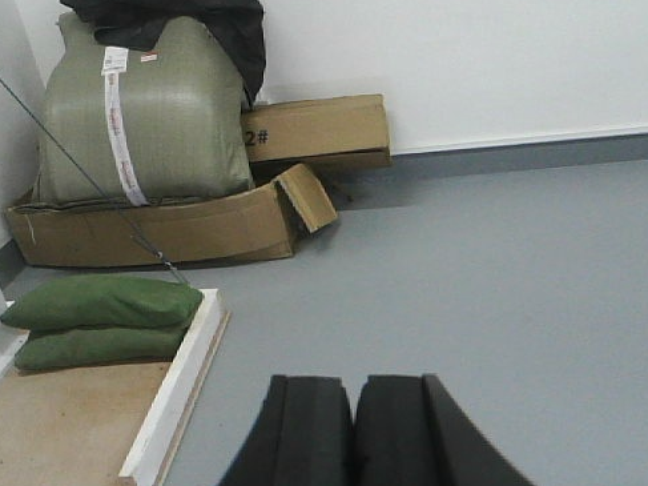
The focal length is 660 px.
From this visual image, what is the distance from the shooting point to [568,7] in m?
2.152

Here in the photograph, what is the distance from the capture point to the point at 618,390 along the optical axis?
1366mm

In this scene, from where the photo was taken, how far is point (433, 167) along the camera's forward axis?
2463mm

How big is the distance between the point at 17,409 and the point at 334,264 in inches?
36.32

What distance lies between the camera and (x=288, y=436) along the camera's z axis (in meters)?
0.115

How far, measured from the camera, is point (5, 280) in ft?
7.235

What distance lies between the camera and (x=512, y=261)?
1.880m

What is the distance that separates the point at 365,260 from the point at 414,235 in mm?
210

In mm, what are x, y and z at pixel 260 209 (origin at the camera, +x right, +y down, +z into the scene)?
(-190, -99, 1981)

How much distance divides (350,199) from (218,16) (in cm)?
77.4

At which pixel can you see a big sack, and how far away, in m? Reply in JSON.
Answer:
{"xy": [156, 151], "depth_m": 1.917}

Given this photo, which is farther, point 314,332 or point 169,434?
point 314,332

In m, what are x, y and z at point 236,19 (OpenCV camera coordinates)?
(-0.272, -0.697, 2.086)

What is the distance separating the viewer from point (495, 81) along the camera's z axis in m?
2.295

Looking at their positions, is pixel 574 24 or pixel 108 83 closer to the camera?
pixel 108 83

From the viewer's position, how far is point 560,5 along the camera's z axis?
2.153 meters

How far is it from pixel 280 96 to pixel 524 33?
2.871 ft

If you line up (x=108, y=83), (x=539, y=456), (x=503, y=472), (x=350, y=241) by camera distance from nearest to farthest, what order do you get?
(x=503, y=472)
(x=539, y=456)
(x=108, y=83)
(x=350, y=241)
